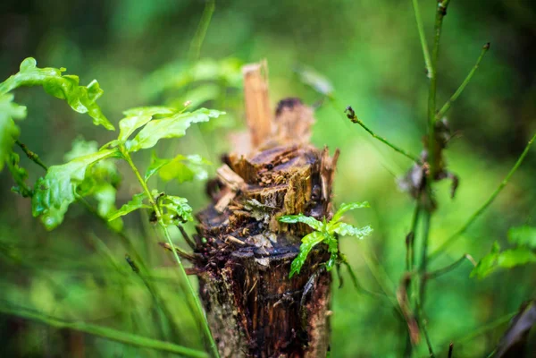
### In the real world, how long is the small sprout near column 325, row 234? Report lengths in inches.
2.3 in.

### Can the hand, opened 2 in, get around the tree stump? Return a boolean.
False

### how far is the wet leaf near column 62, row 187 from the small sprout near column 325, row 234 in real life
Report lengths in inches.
6.2 in.

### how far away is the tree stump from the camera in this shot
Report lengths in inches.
12.9 in.

